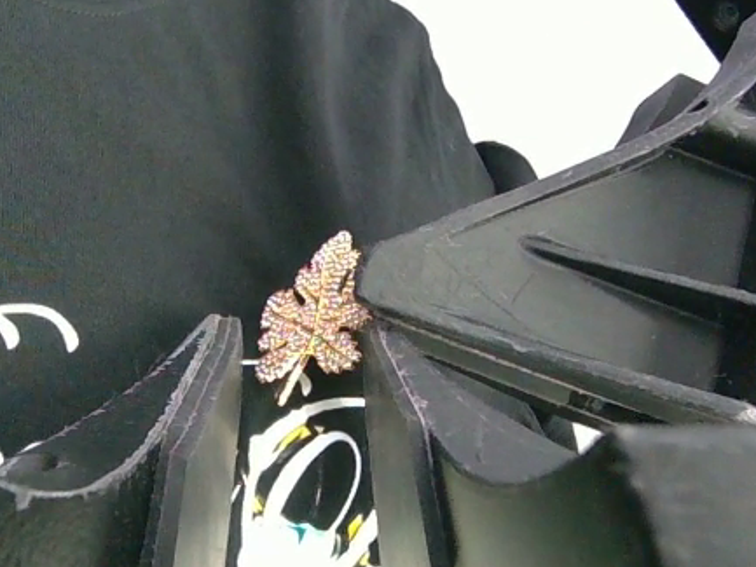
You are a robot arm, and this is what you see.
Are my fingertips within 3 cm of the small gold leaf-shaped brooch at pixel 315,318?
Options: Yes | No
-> Yes
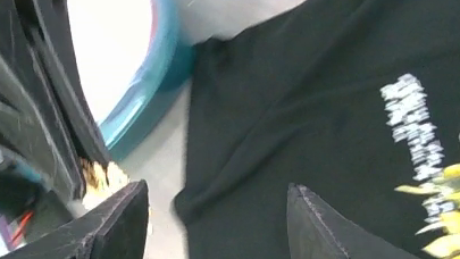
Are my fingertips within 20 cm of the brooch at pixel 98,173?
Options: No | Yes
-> Yes
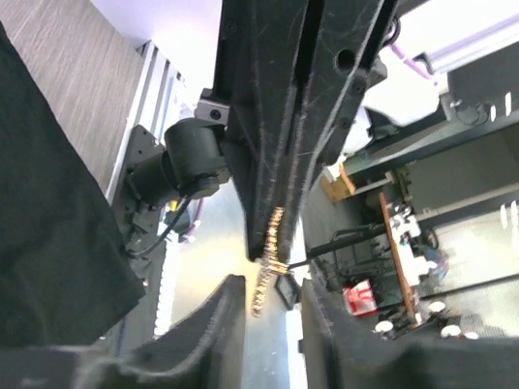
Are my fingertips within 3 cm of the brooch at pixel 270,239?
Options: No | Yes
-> Yes
